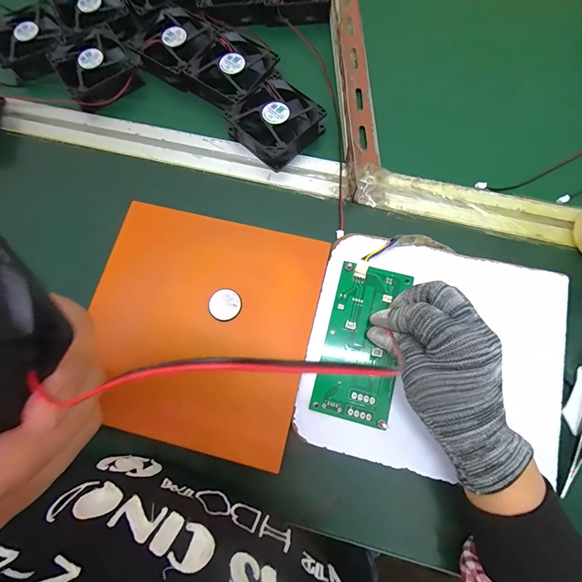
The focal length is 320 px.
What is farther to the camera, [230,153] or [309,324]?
[230,153]

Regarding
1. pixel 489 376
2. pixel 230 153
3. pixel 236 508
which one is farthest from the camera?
pixel 230 153

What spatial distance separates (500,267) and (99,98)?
467 millimetres

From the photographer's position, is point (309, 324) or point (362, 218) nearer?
point (309, 324)

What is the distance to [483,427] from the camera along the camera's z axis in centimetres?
20.6

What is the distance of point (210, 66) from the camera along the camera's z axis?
363 millimetres

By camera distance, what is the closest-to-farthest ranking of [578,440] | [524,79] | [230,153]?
[578,440] < [230,153] < [524,79]

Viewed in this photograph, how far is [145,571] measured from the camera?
0.175m

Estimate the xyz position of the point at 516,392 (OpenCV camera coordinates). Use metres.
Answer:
(0.194, 0.088, 0.274)

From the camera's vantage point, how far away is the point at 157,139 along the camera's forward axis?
355 mm

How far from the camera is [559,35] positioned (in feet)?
1.325

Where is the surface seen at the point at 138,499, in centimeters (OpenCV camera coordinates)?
(-9.8, 13.4, 20.4)

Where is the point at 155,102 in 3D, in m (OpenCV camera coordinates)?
(-0.177, -0.246, 0.415)

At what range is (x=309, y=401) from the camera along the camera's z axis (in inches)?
10.61

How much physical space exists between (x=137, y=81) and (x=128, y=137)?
0.254 feet

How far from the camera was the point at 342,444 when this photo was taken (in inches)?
10.29

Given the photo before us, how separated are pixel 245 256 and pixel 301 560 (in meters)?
0.239

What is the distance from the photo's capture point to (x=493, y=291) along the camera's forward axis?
0.291 meters

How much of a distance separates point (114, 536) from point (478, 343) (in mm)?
245

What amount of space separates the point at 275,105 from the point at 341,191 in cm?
11.4

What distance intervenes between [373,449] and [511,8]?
550 millimetres

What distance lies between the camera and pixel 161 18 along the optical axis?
375 millimetres

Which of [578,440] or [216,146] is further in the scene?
[216,146]
